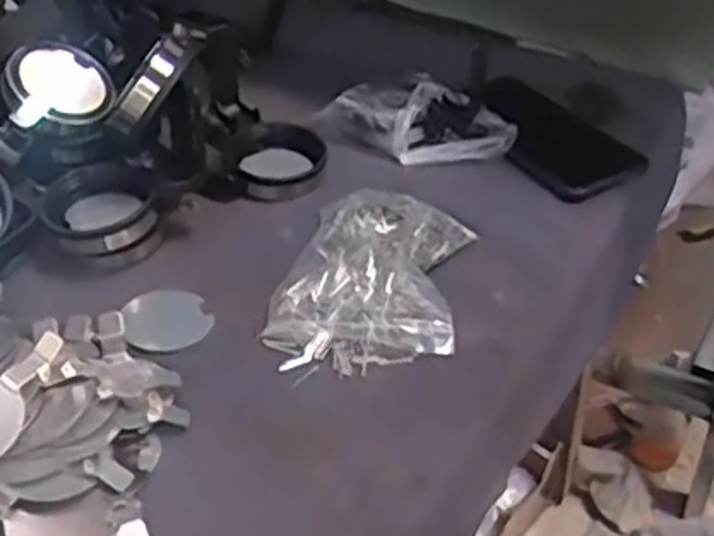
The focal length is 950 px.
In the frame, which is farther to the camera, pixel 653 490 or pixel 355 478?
pixel 653 490

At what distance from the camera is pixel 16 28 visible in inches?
24.19

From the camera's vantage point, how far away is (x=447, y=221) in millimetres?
613

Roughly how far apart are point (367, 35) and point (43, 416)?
0.54 metres

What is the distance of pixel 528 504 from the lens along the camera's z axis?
3.193 feet

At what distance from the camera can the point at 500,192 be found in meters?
0.67

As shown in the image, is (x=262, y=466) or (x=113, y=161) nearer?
(x=262, y=466)

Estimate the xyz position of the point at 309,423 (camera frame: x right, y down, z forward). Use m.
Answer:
(-0.026, 0.083, 0.509)

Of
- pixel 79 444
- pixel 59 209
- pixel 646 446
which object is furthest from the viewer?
pixel 646 446

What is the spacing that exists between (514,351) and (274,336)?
0.14 m

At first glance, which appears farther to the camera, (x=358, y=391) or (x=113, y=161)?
(x=113, y=161)

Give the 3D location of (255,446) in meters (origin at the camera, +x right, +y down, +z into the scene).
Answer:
(-0.053, 0.093, 0.498)

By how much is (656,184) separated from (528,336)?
0.20 meters

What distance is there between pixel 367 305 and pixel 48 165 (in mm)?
243

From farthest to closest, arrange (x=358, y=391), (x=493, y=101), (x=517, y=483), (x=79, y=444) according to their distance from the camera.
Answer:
1. (x=517, y=483)
2. (x=493, y=101)
3. (x=358, y=391)
4. (x=79, y=444)

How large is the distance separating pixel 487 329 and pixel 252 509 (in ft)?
0.57

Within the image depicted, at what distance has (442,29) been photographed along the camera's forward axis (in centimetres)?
86.9

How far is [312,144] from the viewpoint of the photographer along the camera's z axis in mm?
685

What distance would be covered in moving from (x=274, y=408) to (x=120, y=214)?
0.18 m

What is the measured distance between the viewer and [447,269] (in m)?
0.59

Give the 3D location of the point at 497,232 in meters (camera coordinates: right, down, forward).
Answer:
(0.094, -0.024, 0.636)

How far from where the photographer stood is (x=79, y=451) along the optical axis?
47.1cm

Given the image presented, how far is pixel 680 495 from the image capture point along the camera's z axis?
3.468ft
